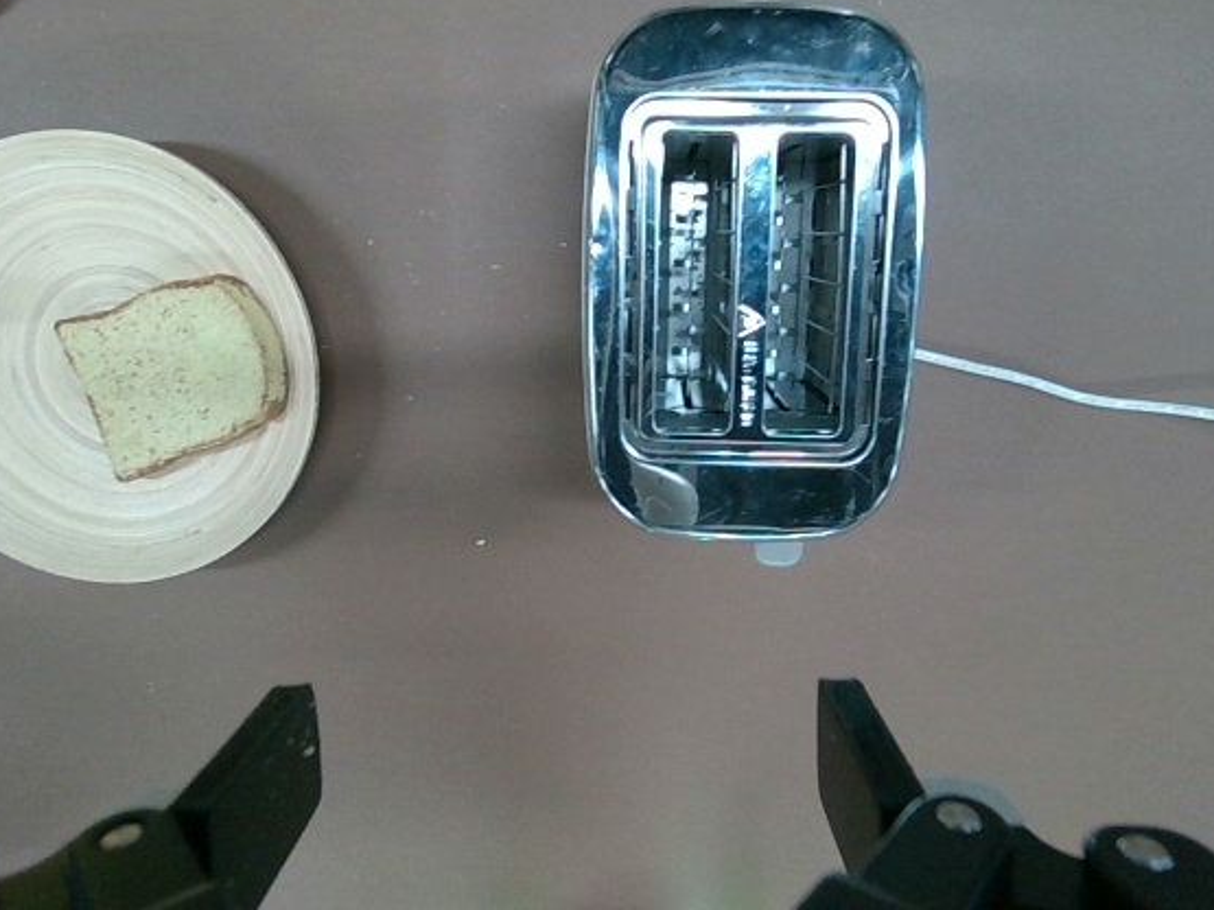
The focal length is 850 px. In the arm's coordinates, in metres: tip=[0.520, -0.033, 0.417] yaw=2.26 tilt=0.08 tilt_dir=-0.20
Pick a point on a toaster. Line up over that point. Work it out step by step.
Toaster: pixel (757, 178)
Where the gripper would land: (626, 431)
Gap right in the picture: about 0.061 m
Gap up in the picture: about 0.115 m
Picture right, in the arm's axes = (cos(yaw), sin(yaw)) = (cos(2.26), sin(2.26)) = (-0.636, 0.772)
Picture up, in the arm's axes = (-sin(yaw), cos(yaw)) = (-0.772, -0.636)
Move = gap right * picture right + gap up * picture up = 0.061 * (-0.636, 0.772) + 0.115 * (-0.772, -0.636) = (-0.128, -0.026) m
New position = tip + move = (0.520, -0.033) + (-0.128, -0.026) = (0.392, -0.059) m
Distance to move = sqrt((-0.128)^2 + (-0.026)^2) = 0.131 m
Lined up before the move (within 0.02 m)? 0.131 >= 0.02, so no
